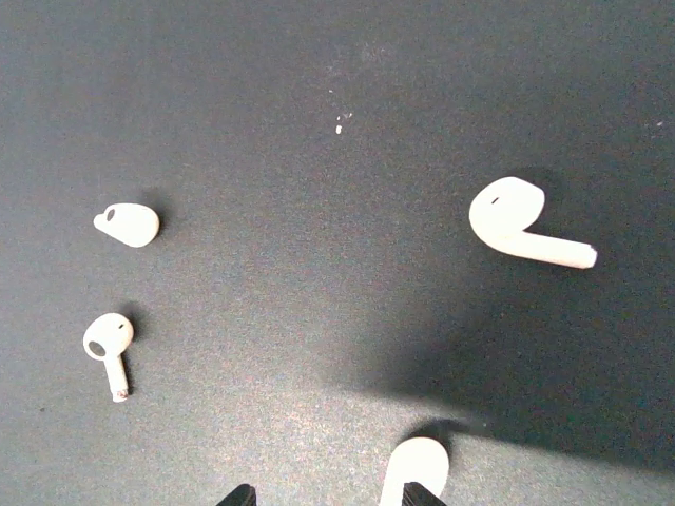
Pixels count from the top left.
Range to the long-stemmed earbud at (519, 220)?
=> 0.114 m
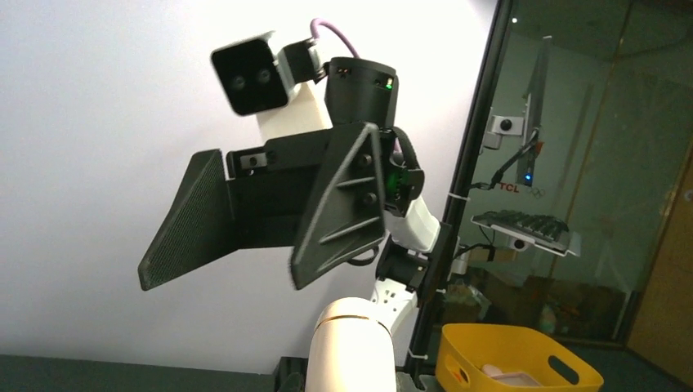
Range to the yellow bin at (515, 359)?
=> 0.860 m
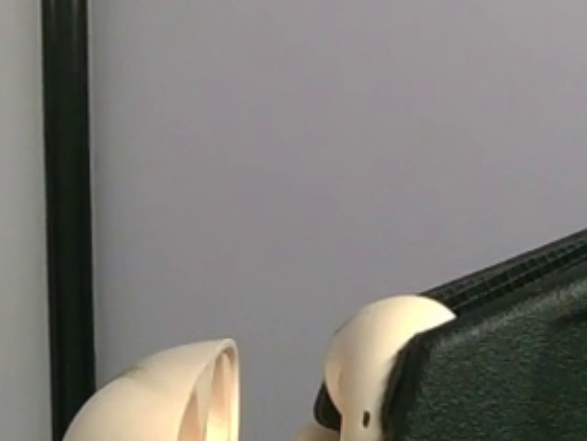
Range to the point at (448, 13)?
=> 0.635 m
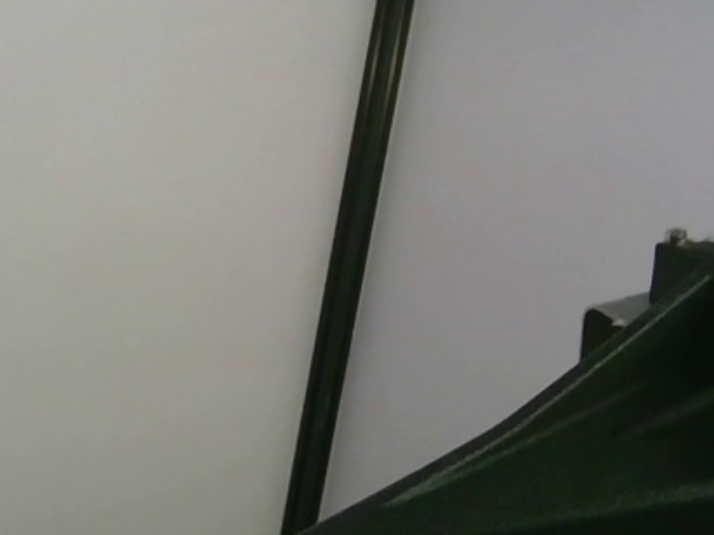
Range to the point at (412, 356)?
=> 0.788 m
